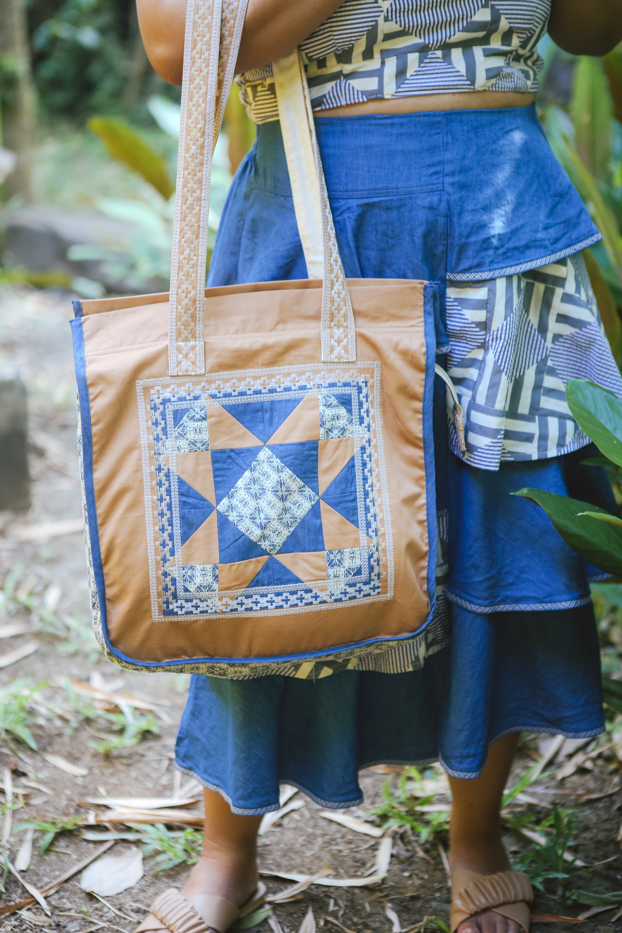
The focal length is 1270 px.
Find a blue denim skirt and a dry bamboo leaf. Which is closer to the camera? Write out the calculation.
Blue denim skirt: pixel (489, 527), depth ~ 150.4 cm
Dry bamboo leaf: pixel (347, 881), depth ~ 176.4 cm
Comparison: 150.4 < 176.4
Closer: blue denim skirt
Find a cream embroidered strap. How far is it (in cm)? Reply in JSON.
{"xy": [314, 206], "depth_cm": 140.7}
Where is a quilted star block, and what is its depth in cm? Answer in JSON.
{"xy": [265, 492], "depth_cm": 133.8}
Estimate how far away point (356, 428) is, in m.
1.359
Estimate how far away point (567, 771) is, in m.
2.038
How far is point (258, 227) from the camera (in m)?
1.495
